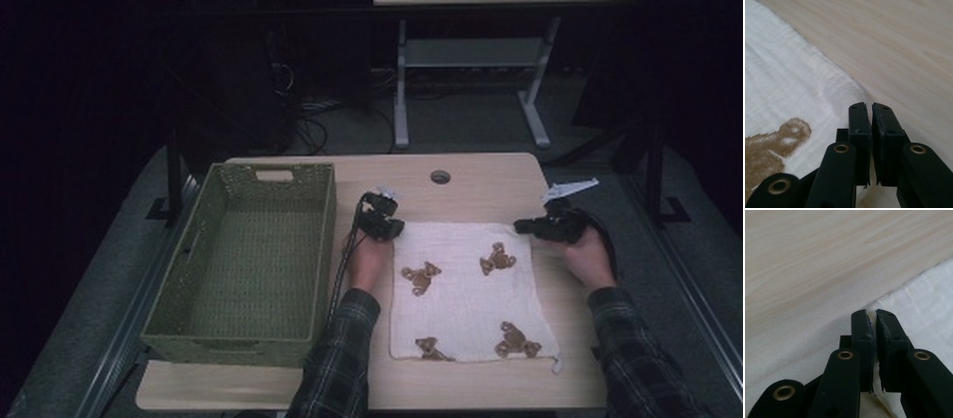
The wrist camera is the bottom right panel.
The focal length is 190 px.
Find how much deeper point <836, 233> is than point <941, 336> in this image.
1.4 inches
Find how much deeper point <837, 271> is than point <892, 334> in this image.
2.3 inches
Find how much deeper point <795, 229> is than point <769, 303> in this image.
1.2 inches
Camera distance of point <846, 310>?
4.9 inches
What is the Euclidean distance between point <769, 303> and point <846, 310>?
2.0 inches
